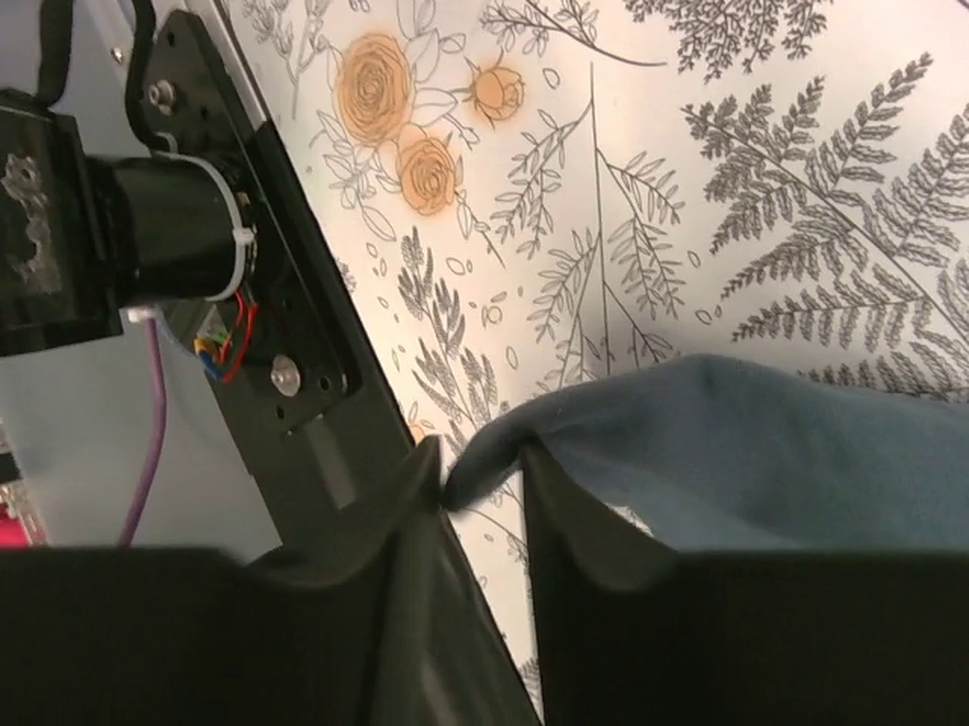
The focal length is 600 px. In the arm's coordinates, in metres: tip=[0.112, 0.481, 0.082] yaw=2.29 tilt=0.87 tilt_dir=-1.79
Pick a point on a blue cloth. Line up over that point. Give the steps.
Blue cloth: pixel (732, 454)
Where the gripper would land: (483, 444)
Error right in the picture ≈ 0.049 m
Error up in the picture ≈ -0.008 m
Picture right, in the arm's axes = (cos(yaw), sin(yaw)) = (cos(2.29), sin(2.29)) = (-0.659, 0.752)
Picture up, in the arm's axes = (-sin(yaw), cos(yaw)) = (-0.752, -0.659)
Move = error right · picture right + error up · picture up = 0.049 · (-0.659, 0.752) + (-0.008) · (-0.752, -0.659) = (-0.026, 0.042) m
New position = tip + move = (0.112, 0.481) + (-0.026, 0.042) = (0.086, 0.523) m
Length of the move = √((-0.026)² + 0.042²) = 0.049 m
Already lined up (within 0.02 m)? 0.049 ≥ 0.02, so no
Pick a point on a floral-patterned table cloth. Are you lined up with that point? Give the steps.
Floral-patterned table cloth: pixel (563, 192)
Where the gripper would land: (483, 444)
Error right in the picture ≈ -0.009 m (measured parallel to the ground, though from here the point appears right of the landing spot)
Error up in the picture ≈ 0.065 m
Picture right, in the arm's axes = (cos(yaw), sin(yaw)) = (cos(2.29), sin(2.29)) = (-0.659, 0.752)
Picture up, in the arm's axes = (-sin(yaw), cos(yaw)) = (-0.752, -0.659)
Move = error right · picture right + error up · picture up = -0.009 · (-0.659, 0.752) + 0.065 · (-0.752, -0.659) = (-0.043, -0.050) m
New position = tip + move = (0.112, 0.481) + (-0.043, -0.050) = (0.069, 0.431) m
Length of the move = √((-0.043)² + (-0.050)²) = 0.066 m
Lined up (within 0.02 m)? 0.066 ≥ 0.02, so no
